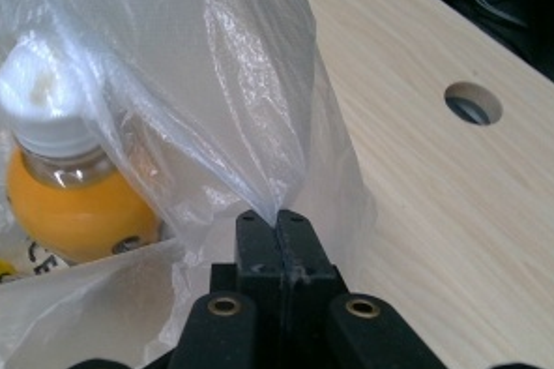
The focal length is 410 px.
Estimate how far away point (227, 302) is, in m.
0.074
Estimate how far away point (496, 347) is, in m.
0.248
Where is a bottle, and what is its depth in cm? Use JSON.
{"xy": [81, 212], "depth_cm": 13.2}
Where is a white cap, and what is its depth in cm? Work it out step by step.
Position in the image: (40, 98)
Endpoints: (7, 117), (79, 84)
Apparent size = √((79 - 7)² + (117 - 84)²) = 79 px
Real size ≈ 1.7 cm
Distance = focal length · real size / apparent size = 410 · 1.7 / 79 = 8.8 cm
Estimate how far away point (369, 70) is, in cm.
36.1
